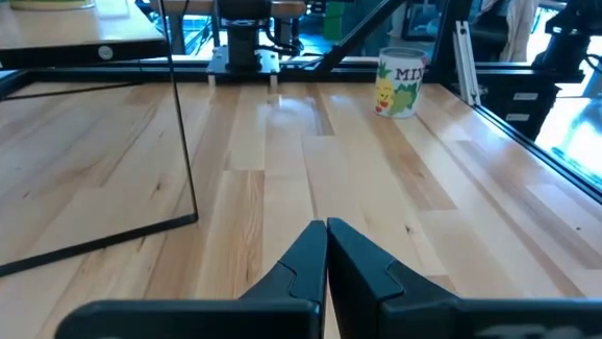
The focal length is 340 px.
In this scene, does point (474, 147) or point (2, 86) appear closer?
point (474, 147)

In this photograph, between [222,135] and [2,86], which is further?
[2,86]

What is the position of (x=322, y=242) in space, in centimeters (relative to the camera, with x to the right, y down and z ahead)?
(0.5, 1.9, 8.6)

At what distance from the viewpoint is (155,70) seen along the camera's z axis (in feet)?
1.91

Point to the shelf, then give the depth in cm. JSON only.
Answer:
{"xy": [29, 56], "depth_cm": 17.8}

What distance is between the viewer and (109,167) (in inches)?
13.67

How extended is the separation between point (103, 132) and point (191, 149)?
125 mm

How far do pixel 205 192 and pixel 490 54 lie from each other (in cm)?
204.3

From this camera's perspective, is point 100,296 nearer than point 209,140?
Yes

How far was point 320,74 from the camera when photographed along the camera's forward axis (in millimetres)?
600

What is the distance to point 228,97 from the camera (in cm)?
52.9

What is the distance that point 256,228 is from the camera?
0.907 feet

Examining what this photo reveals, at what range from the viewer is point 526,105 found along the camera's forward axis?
647 mm

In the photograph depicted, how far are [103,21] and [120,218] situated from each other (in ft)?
0.51

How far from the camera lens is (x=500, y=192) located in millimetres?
334

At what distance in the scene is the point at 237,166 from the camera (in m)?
0.36

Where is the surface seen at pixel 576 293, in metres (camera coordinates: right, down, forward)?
(0.189, 0.085, 0.232)

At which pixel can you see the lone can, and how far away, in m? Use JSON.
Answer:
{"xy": [401, 82], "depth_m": 0.453}
